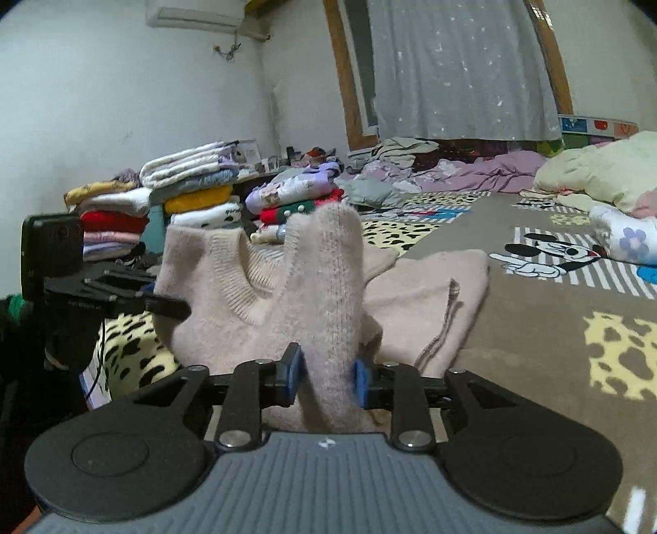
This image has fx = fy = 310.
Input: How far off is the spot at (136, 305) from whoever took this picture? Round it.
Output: Looks like 0.2 m.
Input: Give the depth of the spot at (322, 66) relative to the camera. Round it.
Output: Roughly 1.9 m.
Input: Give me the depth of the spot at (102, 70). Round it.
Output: Somewhere near 1.2 m.
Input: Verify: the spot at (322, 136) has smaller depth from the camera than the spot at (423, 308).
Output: no
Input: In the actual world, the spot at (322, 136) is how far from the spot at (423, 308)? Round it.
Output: Around 2.2 m.
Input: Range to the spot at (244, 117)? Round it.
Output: Roughly 2.1 m.
